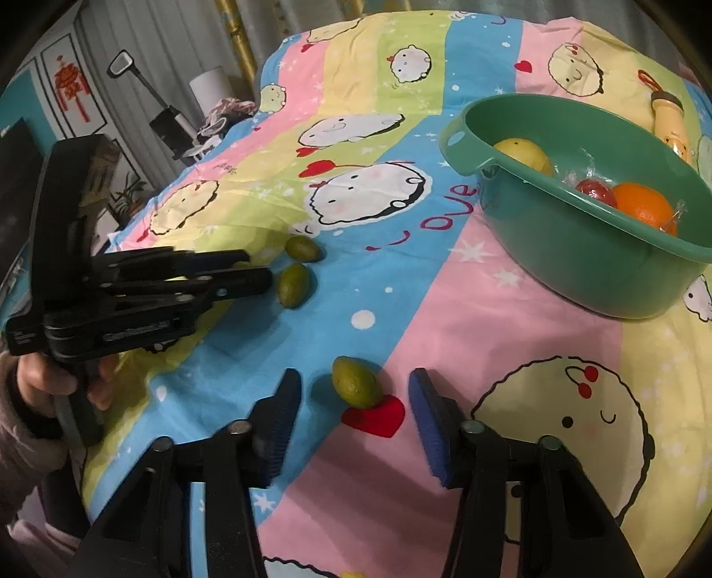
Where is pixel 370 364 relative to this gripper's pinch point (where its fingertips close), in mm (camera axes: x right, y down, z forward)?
(7, -7, 4)

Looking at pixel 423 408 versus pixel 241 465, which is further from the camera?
pixel 423 408

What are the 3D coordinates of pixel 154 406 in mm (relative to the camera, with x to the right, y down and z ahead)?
(-136, 70, 142)

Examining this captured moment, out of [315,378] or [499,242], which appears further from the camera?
[499,242]

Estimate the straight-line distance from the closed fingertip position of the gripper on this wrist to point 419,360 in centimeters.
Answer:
3.2

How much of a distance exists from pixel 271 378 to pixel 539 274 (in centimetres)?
15.7

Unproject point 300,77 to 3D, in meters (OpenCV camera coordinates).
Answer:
(-0.114, -0.484, 0.428)

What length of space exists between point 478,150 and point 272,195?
0.224 metres

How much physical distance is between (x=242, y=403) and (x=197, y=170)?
0.480 meters

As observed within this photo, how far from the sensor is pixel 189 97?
37.73 inches

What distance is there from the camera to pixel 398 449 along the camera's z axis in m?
0.102

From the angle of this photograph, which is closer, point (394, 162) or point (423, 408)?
point (423, 408)

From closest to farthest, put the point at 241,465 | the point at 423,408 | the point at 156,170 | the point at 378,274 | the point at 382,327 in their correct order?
the point at 241,465 < the point at 423,408 < the point at 382,327 < the point at 378,274 < the point at 156,170

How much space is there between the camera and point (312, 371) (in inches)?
5.41

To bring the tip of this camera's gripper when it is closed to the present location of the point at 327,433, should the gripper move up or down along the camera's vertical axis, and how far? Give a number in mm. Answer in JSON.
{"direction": "down", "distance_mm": 21}

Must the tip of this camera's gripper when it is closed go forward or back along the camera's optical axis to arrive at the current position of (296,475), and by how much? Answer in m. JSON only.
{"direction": "back", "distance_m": 0.026}

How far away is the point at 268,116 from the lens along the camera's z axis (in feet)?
1.624

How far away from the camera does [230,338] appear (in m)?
0.166

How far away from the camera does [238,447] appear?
0.068 metres

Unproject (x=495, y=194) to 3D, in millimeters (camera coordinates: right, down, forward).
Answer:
(73, -56, 119)

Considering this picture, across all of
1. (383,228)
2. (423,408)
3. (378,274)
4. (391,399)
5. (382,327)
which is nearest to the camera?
(423,408)

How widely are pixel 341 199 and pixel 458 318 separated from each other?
0.492 ft

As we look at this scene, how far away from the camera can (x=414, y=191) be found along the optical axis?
8.38 inches

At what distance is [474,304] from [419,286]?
1.32 inches

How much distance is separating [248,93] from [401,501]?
1.402 meters

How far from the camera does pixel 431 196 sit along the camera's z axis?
0.205 meters

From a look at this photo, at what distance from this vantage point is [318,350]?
0.145 meters
